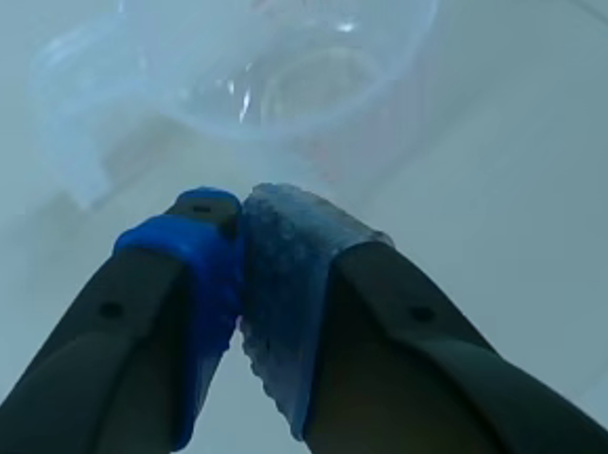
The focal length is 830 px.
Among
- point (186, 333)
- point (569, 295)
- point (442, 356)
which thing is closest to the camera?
point (442, 356)

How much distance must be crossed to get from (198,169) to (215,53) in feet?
0.165

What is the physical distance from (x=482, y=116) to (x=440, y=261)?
0.056 m

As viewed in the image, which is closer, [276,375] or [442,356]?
[442,356]

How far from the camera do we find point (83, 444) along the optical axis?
0.231 ft

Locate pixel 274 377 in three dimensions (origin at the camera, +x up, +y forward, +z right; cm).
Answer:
(-2.2, 12.4, -0.5)

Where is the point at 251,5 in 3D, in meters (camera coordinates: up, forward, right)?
(0.089, 0.331, -0.021)

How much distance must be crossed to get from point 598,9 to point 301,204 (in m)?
0.227

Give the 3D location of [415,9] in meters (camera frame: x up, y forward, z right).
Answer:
(0.082, 0.320, 0.041)

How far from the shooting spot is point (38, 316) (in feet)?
0.954

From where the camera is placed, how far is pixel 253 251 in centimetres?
12.7

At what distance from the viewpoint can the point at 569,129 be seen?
0.296 metres

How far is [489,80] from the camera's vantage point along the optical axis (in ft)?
1.003

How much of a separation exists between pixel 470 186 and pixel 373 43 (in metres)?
0.067

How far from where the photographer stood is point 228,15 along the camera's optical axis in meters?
0.330

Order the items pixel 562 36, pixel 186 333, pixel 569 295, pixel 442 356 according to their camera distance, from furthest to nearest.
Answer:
pixel 562 36, pixel 569 295, pixel 186 333, pixel 442 356

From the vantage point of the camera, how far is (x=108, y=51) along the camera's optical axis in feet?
1.086

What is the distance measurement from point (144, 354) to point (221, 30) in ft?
0.846

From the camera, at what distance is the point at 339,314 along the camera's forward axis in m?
0.104

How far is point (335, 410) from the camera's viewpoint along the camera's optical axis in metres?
0.107

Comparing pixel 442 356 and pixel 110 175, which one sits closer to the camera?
pixel 442 356

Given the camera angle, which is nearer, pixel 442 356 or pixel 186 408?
pixel 442 356

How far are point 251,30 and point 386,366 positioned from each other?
254 mm
